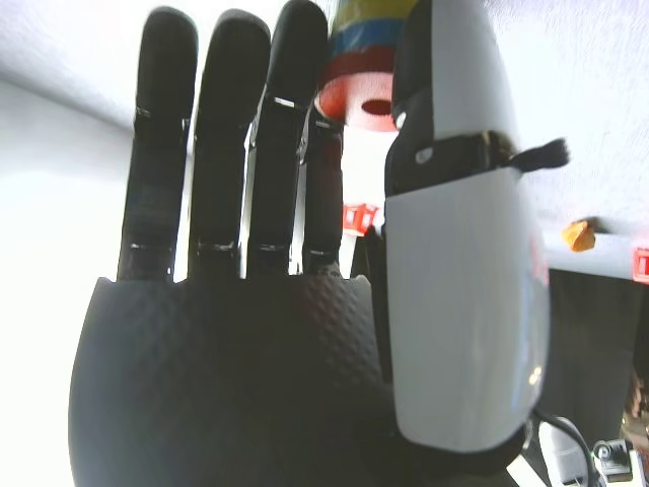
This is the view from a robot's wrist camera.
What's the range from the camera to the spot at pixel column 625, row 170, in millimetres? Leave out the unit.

194

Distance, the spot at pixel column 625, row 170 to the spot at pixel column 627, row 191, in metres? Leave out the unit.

0.040

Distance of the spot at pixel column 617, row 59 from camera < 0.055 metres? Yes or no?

no

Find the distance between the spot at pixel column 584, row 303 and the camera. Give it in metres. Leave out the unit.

0.962

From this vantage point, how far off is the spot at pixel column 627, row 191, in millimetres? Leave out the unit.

222

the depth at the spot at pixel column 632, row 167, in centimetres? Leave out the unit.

18.9

